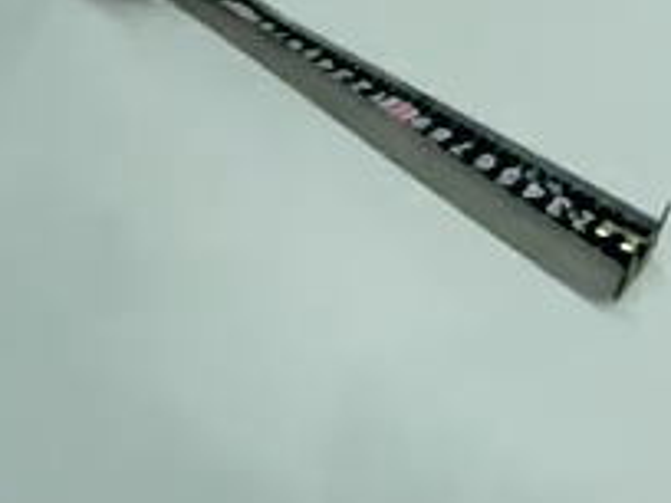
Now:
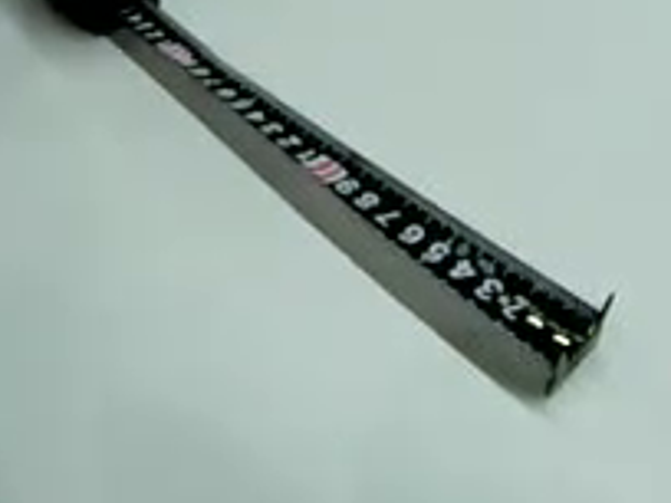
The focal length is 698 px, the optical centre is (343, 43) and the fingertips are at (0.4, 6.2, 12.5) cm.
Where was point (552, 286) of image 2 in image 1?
[614, 201]
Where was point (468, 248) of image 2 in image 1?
[537, 172]
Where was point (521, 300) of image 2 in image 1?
[587, 215]
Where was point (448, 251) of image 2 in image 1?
[519, 175]
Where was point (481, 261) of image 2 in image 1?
[549, 183]
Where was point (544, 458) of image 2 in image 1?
[598, 370]
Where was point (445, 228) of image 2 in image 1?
[514, 156]
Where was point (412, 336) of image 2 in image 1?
[483, 252]
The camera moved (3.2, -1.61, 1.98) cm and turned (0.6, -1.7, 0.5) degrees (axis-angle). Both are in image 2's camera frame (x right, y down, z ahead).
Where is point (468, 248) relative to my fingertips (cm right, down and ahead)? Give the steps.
Match in image 1: (537, 172)
Lens distortion: small
Corrected for the turn = (537, 172) rotated by (-0.6, 1.7, -0.5) degrees = (561, 179)
Parallax in x = 561 − 468 = 93 px
Pixels from centre = 561 − 343 = 218 px
Depth = (focal length × move right − pixels from centre × move ahead) / parallax = (698 × 3.2 − 218 × 1.98) / 93 = (2233.6 − 431.64) / 93 = 1801.96 / 93 = 19.4 cm
Right of the camera ≈ 3.6 cm
Down from the camera ≈ 5.9 cm
From the fingertips = (right, down, depth) − fingertips = (3.6, 5.9, 19.4) − (0.4, 6.2, 12.5) = (3.2, -0.3, 6.9) cm
Between the fingers? no
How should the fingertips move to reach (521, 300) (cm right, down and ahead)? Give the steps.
Match in image 1: (587, 215)
Lens distortion: noticeable, but triangulation still works here
Corrected for the turn = (587, 215) rotated by (-0.6, 1.7, -0.5) degrees = (613, 222)
Parallax in x = 613 − 521 = 92 px
Pixels from centre = 613 − 343 = 270 px
Depth = (focal length × move right − pixels from centre × move ahead) / parallax = (698 × 3.2 − 270 × 1.98) / 92 = (2233.6 − 534.6) / 92 = 1699 / 92 = 18.5 cm
Right of the camera ≈ 5.1 cm
Down from the camera ≈ 7.3 cm
From the fingertips = (right, down, depth) − fingertips = (5.1, 7.3, 18.5) − (0.4, 6.2, 12.5) = (4.7, 1.1, 6.0) cm
Between the fingers? no
